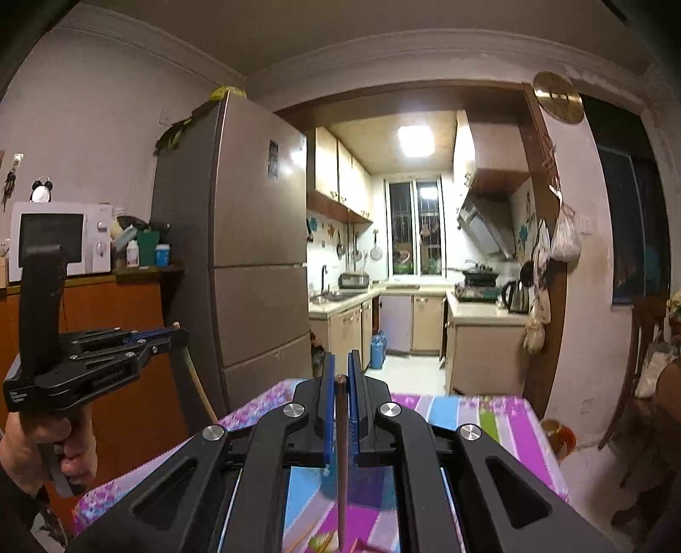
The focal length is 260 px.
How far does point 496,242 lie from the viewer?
5.881 feet

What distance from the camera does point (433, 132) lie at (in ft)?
6.589

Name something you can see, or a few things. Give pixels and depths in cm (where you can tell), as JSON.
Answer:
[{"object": "fridge", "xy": [256, 255], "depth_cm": 95.7}, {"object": "microwave", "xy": [60, 240]}, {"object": "side cabinet", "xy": [127, 308], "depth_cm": 68.9}]

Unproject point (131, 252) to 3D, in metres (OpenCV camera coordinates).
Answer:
(-0.704, -0.128, 0.678)

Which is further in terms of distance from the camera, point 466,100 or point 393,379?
point 393,379

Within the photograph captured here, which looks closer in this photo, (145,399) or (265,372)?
(145,399)

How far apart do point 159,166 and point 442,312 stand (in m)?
2.824

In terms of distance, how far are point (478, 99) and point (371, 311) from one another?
214.3 cm

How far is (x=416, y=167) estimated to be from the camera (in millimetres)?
2993

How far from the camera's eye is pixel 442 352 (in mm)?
2711

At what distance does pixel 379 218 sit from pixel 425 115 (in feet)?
5.729

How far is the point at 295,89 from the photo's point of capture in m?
1.354

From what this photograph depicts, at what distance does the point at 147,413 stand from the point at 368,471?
89.1 centimetres

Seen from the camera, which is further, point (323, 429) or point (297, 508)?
point (297, 508)

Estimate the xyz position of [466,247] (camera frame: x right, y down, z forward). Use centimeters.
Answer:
(160.1, -53.3, 300.6)

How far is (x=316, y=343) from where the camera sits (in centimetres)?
175.8

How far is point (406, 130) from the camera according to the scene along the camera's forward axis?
6.681 ft

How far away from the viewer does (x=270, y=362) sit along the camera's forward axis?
40.55 inches
